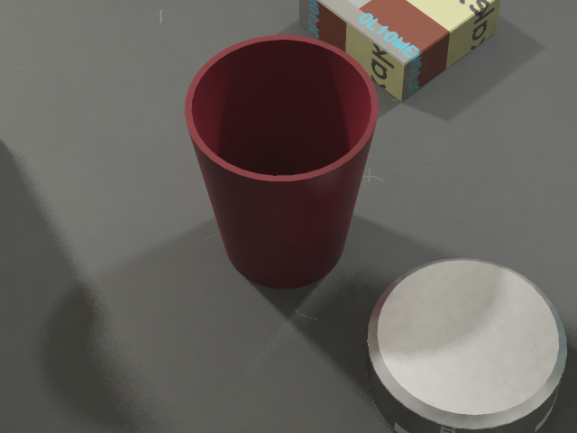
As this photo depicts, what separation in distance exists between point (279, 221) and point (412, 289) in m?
0.07

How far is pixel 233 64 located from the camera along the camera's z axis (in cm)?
61.4

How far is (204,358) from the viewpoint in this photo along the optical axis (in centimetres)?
62.9

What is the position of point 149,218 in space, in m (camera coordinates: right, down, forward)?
(-0.067, 0.001, 0.676)

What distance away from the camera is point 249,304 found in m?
0.65

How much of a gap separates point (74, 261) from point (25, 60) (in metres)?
0.13

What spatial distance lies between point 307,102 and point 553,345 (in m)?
0.15

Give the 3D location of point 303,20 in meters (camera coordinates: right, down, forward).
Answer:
(0.008, -0.105, 0.746)

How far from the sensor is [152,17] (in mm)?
757

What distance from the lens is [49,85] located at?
28.69 inches

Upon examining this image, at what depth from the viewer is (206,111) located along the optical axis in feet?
2.01

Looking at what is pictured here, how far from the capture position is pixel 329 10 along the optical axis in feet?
2.36

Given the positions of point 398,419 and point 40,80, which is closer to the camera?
point 398,419

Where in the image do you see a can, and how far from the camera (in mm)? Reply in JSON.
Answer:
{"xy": [464, 350], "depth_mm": 589}

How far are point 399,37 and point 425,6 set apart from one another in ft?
0.09

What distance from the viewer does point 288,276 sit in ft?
2.10

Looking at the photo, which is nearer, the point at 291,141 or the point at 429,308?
the point at 429,308

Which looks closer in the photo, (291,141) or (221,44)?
(291,141)
